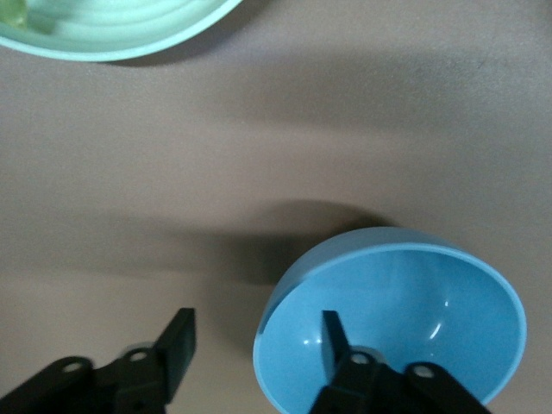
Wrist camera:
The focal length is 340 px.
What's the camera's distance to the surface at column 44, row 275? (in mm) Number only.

210

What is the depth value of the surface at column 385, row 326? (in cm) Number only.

22.1

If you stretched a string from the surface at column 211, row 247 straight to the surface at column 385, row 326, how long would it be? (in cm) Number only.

12.6

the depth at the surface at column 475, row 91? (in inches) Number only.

6.6

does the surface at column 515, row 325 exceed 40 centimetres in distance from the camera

no

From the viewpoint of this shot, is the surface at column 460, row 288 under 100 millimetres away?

no

